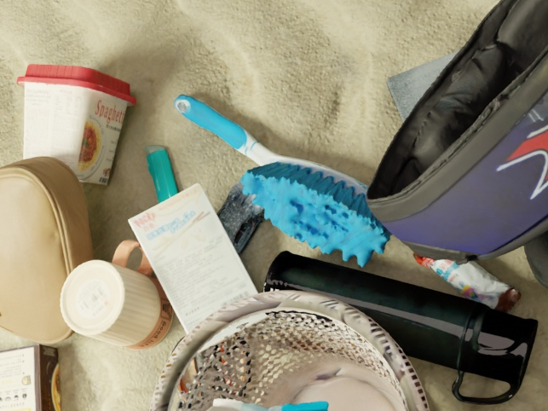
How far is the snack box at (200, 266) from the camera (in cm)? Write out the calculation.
Edges: (162, 201), (218, 310)
Real size across the view ~ 12.7 cm
Size in pixels = sqrt((218 - 162)**2 + (310 - 201)**2) = 123 px
Focal length ~ 780 px
Depth = focal length * real size / size in pixels = 780 * 12.7 / 123 = 80.5 cm
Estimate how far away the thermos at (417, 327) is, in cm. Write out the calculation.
Edges: (263, 287), (527, 369)
Real size across the view ~ 25.7 cm
Size in pixels = sqrt((527 - 263)**2 + (369 - 287)**2) = 276 px
Depth = focal length * real size / size in pixels = 780 * 25.7 / 276 = 72.6 cm
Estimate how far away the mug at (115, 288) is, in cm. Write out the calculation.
Edges: (90, 260), (137, 350)
Real size across the view ~ 10.8 cm
Size in pixels = sqrt((137 - 90)**2 + (350 - 260)**2) = 102 px
Depth = focal length * real size / size in pixels = 780 * 10.8 / 102 = 82.6 cm
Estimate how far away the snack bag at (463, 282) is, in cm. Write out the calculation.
Edges: (418, 255), (504, 311)
Real size across the view ~ 9.6 cm
Size in pixels = sqrt((504 - 418)**2 + (311 - 255)**2) = 103 px
Depth = focal length * real size / size in pixels = 780 * 9.6 / 103 = 72.7 cm
